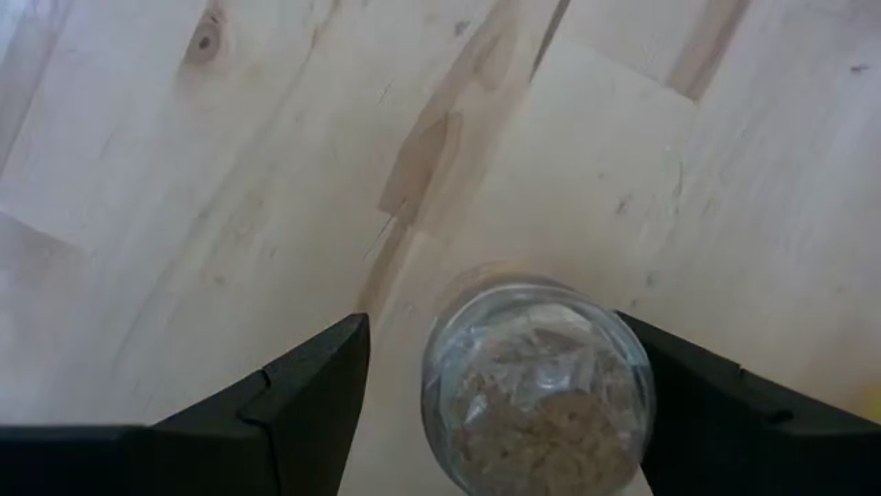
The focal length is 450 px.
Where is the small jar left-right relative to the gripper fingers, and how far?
0.4cm right

